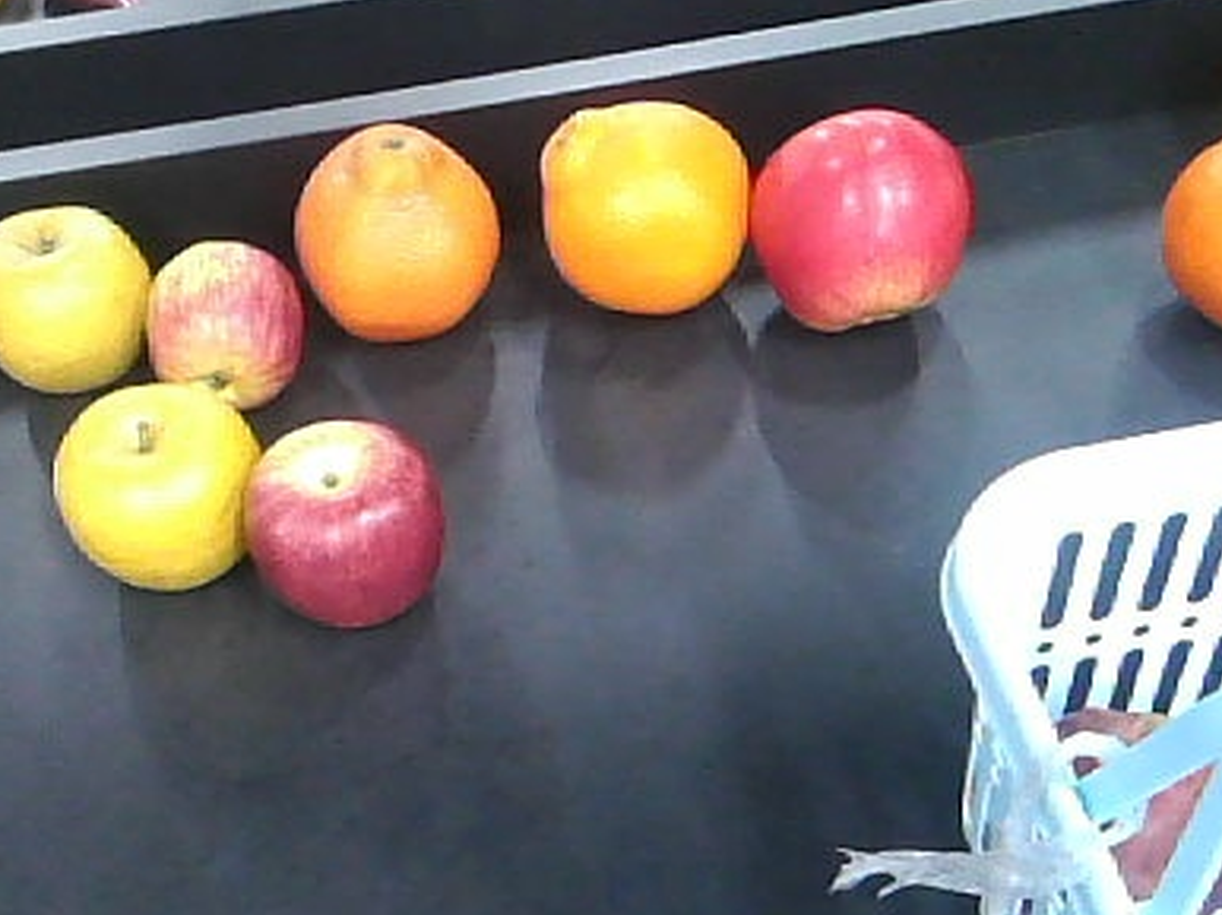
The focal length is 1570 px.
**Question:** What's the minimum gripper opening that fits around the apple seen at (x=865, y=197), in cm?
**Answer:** Something like 9.1 centimetres.

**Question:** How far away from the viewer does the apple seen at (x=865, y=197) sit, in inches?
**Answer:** Somewhere near 25.7 inches.

